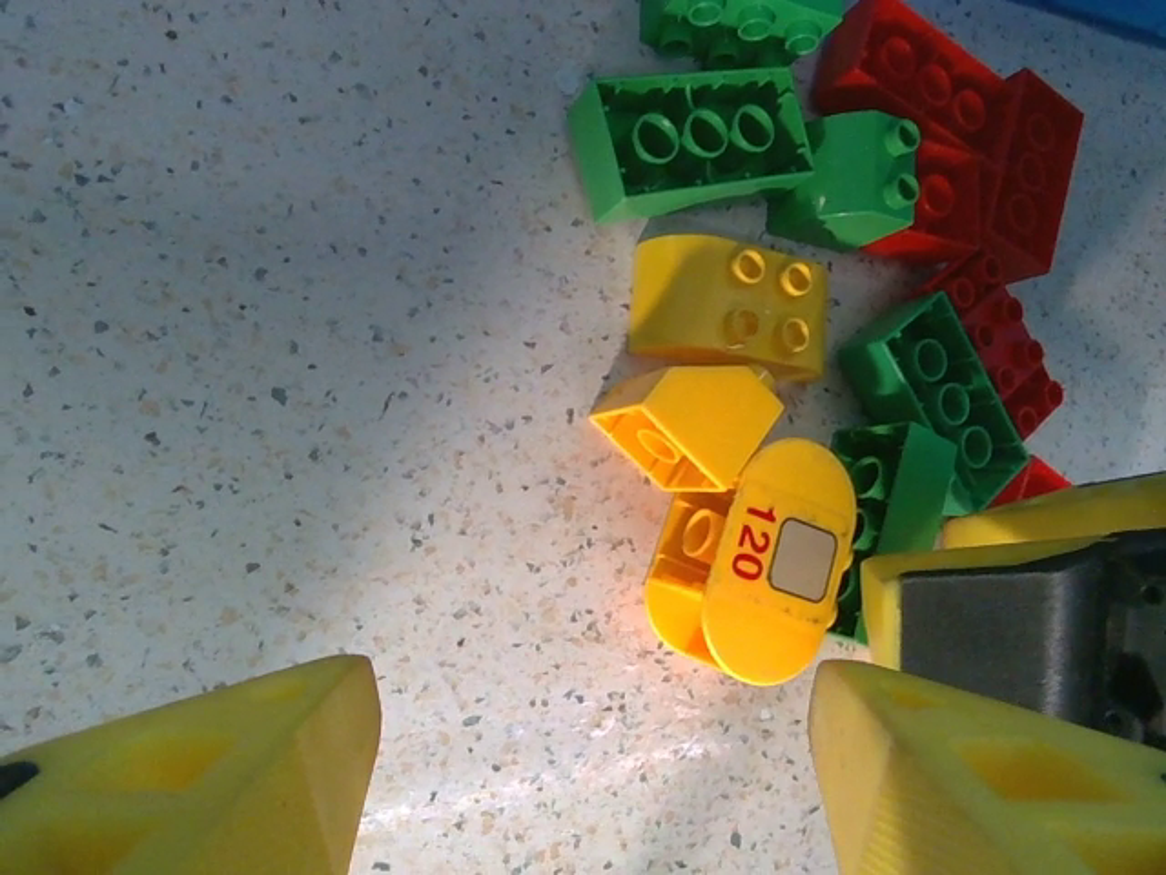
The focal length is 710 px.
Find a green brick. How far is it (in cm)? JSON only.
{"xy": [665, 144], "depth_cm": 18.6}
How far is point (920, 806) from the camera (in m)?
0.064
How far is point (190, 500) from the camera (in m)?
0.158
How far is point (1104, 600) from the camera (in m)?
0.119
